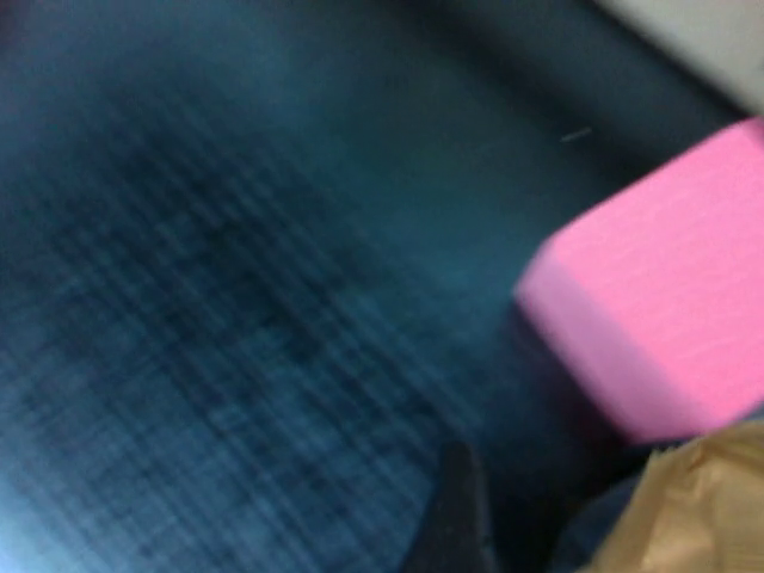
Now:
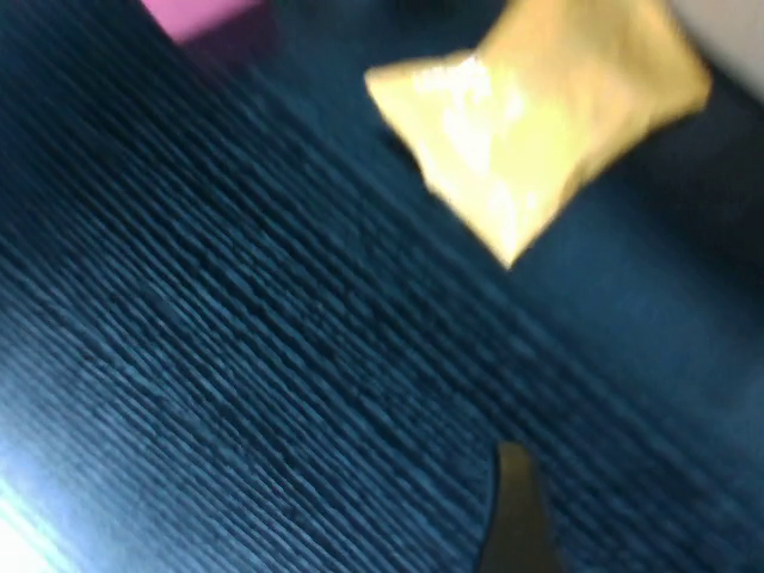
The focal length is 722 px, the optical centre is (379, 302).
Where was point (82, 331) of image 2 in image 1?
out of view
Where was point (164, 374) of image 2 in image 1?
out of view
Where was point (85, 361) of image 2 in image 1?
out of view
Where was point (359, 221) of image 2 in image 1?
out of view
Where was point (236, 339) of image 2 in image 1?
out of view
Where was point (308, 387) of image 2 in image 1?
out of view
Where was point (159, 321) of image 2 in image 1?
out of view
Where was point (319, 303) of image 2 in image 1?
out of view
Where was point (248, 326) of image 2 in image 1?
out of view
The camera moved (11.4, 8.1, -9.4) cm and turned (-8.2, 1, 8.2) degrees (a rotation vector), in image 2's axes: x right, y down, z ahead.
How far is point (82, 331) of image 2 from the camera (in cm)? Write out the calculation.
Same point in image 1: out of view, so can't triangulate
Depth ≈ 24.4 cm
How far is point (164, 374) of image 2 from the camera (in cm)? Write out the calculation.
Same point in image 1: out of view, so can't triangulate
Depth ≈ 24.2 cm
